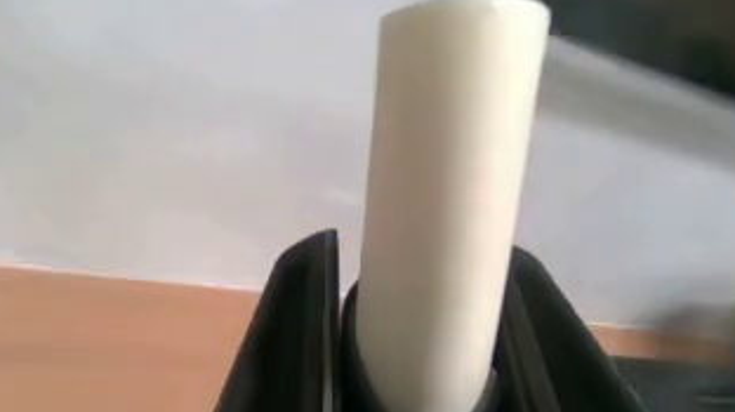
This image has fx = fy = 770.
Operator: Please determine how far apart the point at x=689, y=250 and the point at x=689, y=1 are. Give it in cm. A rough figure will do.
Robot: Around 63 cm.
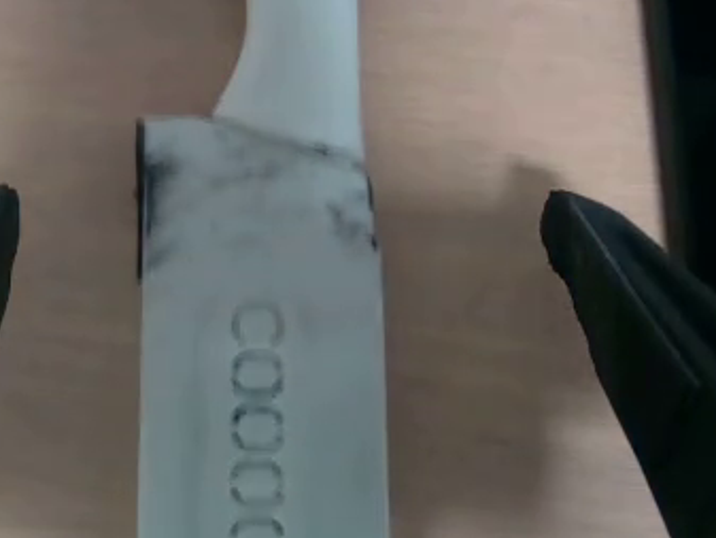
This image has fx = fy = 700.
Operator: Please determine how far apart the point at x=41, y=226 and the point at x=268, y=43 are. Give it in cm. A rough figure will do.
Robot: Around 6 cm.
